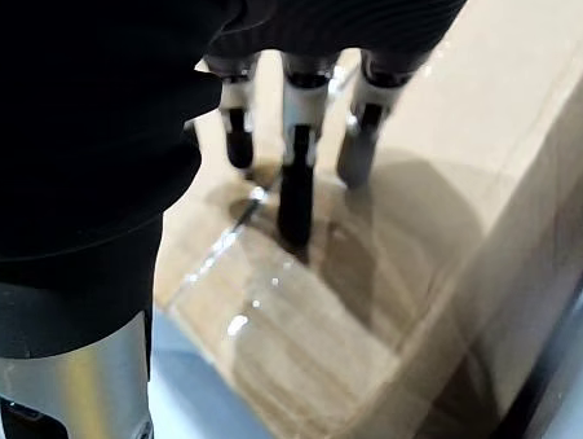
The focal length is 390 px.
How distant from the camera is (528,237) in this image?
15.1 centimetres

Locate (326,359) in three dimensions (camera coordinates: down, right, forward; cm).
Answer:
(4.3, 1.0, 12.4)

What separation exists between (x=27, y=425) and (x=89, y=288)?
33 millimetres

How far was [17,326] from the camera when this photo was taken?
0.059 metres

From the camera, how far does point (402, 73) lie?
0.356 ft

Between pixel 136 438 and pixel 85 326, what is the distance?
39 mm

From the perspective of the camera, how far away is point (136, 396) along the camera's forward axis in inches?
3.23

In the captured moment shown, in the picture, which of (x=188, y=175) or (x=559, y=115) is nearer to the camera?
(x=188, y=175)

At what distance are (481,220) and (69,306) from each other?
0.394ft

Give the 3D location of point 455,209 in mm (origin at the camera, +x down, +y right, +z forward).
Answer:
(-4, 54, 135)

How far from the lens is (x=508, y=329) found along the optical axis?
6.53 inches

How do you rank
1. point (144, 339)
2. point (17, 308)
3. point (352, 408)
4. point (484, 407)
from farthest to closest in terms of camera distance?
1. point (484, 407)
2. point (352, 408)
3. point (144, 339)
4. point (17, 308)

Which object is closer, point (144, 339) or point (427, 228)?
point (144, 339)

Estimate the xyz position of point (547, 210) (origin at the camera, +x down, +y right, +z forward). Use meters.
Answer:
(-0.004, 0.095, 0.156)

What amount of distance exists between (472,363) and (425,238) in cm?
5.4

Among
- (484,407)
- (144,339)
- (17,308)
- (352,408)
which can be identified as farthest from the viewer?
(484,407)

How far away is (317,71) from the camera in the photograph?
4.46 inches

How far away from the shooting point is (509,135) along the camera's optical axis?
142mm

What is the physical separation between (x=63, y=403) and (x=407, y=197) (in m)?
0.115

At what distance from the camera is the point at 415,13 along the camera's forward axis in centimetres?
7.7

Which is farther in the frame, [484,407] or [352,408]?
[484,407]

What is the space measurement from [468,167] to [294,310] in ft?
0.252

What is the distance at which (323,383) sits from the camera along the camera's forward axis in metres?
0.121
